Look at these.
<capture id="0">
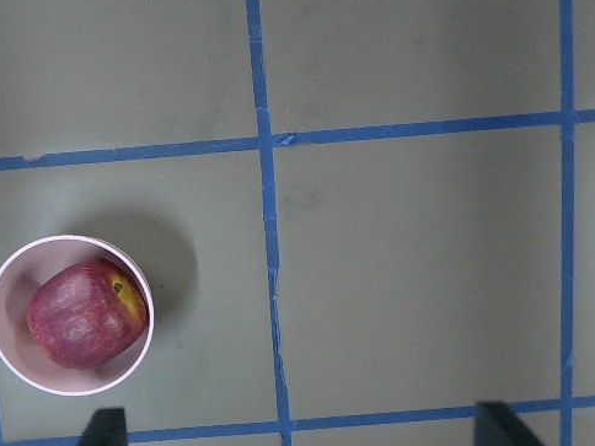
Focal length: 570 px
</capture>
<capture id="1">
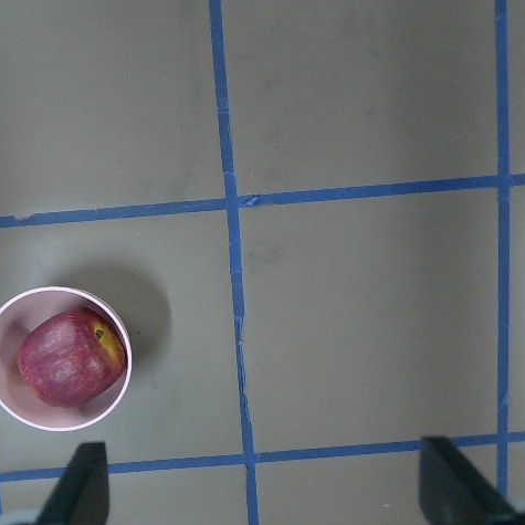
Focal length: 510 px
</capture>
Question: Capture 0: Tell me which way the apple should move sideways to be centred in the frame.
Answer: right

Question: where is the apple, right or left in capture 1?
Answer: left

